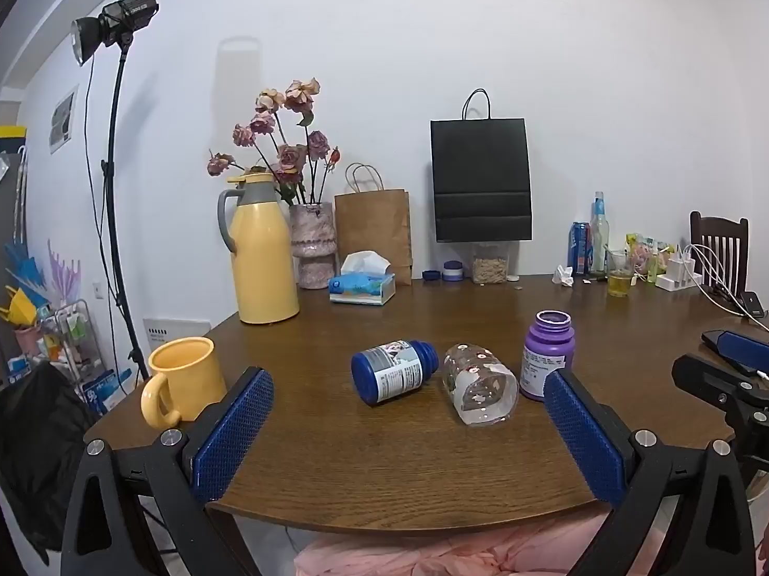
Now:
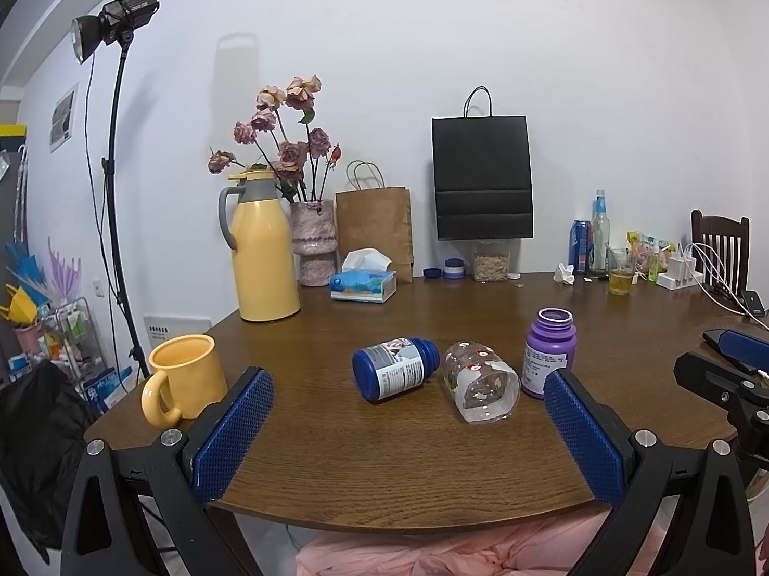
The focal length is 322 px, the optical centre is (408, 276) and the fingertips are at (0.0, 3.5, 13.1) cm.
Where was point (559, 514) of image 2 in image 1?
[558, 516]
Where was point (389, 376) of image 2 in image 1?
[388, 379]
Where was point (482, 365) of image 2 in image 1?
[480, 367]
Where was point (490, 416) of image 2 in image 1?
[489, 418]
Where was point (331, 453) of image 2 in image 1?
[330, 456]
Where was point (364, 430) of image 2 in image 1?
[363, 433]
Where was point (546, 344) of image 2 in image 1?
[544, 347]
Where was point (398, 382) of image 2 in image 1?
[396, 384]
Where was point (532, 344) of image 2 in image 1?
[530, 347]
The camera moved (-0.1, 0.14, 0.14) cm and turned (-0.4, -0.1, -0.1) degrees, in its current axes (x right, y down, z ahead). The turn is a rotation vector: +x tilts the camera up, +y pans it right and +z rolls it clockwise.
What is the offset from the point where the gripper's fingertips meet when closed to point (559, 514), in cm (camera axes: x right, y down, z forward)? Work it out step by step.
In image 1: (558, 516)
Lens distortion: too large to triangulate
Depth by eye: about 18.3 cm
Right of the camera: about 12.1 cm
Down from the camera: about 19.1 cm
Offset = (right, down, depth) - fingertips = (12.1, 19.1, 18.3) - (0.0, 3.5, 13.1) = (12.1, 15.6, 5.2) cm
Between the fingers? no
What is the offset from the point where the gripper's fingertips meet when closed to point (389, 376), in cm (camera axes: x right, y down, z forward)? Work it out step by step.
In image 1: (388, 379)
Lens distortion: small
Without the rotation = (388, 379) rotated by (0.4, 0.1, 0.1) degrees = (388, 376)
Shift in x = 388 - 389 = -1 px, too small to triangulate
Depth by eye: about 33.7 cm
Right of the camera: about -2.0 cm
Down from the camera: about 10.9 cm
Offset = (right, down, depth) - fingertips = (-2.0, 10.9, 33.7) - (0.0, 3.5, 13.1) = (-2.0, 7.4, 20.6) cm
Between the fingers? no
